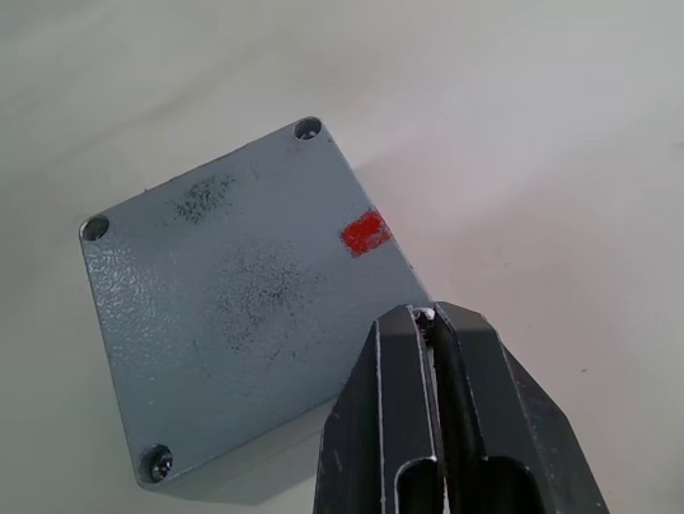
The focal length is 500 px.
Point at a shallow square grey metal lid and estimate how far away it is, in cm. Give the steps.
Pixel: (244, 276)
Endpoints: (108, 359), (383, 224)
Size in the image = sqrt((383 - 108)^2 + (359 - 224)^2) = 306 px
Physical size ≈ 7.0 cm
Distance = focal length * physical size / size in the image = 500 * 7.0 / 306 = 11.4 cm
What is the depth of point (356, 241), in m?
0.117
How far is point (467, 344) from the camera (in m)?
0.075
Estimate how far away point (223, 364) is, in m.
0.105
